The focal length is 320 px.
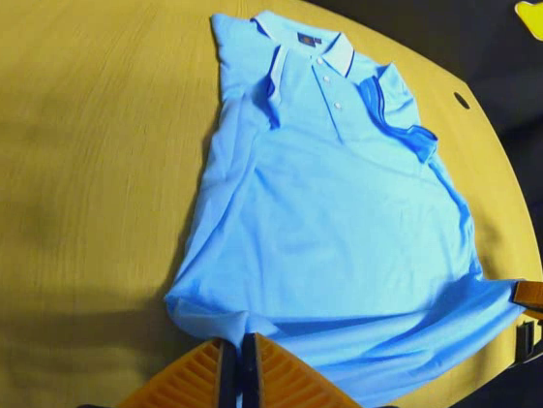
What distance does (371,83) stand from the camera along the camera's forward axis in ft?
1.208

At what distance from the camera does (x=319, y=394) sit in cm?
8.6

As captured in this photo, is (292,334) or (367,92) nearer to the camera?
(292,334)

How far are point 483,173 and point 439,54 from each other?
369 mm

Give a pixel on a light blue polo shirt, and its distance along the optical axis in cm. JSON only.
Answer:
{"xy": [329, 212], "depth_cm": 26.1}

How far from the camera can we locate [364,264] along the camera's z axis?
0.832 feet

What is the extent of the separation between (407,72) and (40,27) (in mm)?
606

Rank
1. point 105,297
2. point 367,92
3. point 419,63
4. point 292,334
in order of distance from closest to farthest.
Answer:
point 105,297, point 292,334, point 367,92, point 419,63

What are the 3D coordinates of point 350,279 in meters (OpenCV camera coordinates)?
(0.066, 0.070, 0.241)

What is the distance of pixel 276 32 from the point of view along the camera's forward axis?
1.214ft

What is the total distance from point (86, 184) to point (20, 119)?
97 millimetres

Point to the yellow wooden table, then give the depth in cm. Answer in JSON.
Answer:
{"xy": [11, 183], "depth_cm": 16.0}

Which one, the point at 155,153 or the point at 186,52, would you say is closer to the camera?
the point at 155,153

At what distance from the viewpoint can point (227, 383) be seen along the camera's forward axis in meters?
0.092

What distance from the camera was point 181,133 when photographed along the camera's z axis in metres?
0.237

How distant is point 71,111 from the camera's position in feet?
0.667

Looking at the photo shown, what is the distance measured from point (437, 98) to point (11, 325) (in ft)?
2.310

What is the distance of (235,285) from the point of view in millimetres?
199

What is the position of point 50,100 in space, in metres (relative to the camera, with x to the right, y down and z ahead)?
(-0.185, -0.101, 0.200)
